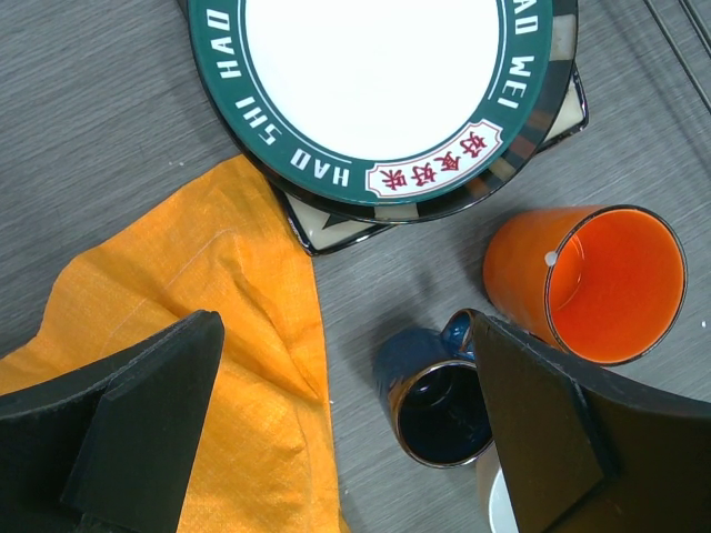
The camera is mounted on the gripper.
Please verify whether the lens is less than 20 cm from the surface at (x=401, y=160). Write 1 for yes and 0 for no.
0

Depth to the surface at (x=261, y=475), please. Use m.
0.233 m

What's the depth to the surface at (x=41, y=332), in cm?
25.1 cm

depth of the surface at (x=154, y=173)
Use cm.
26.6 cm

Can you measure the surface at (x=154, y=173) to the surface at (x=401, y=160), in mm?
151 mm

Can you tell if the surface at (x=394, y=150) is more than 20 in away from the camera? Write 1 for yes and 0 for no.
0

